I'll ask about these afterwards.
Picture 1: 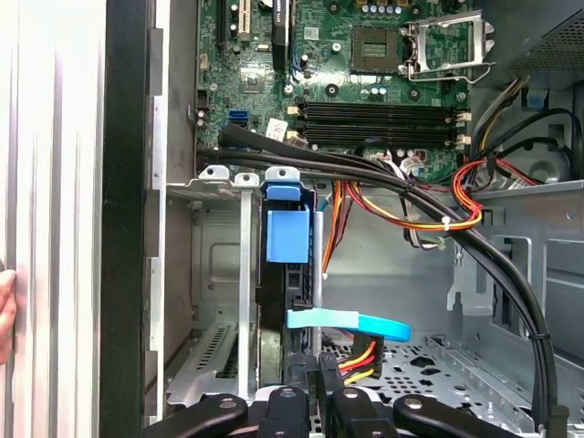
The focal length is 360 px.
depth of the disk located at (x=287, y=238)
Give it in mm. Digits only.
182
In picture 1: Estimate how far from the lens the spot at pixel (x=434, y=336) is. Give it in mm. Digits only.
342
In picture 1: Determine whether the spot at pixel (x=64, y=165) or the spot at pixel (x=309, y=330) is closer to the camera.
spot at pixel (x=309, y=330)
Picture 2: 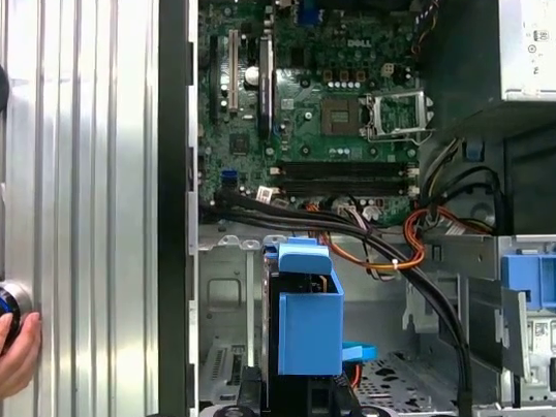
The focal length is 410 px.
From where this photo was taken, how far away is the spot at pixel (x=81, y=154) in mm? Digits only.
446
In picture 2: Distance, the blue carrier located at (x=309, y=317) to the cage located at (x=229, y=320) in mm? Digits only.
337
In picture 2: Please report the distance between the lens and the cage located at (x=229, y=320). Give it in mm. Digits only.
443
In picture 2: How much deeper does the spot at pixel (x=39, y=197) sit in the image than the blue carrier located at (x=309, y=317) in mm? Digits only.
319
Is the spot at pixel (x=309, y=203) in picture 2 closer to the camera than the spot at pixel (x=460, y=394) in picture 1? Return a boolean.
false
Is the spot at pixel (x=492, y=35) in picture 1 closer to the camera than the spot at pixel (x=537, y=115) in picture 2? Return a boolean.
true
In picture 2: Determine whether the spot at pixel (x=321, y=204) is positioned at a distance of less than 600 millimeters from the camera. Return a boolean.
true
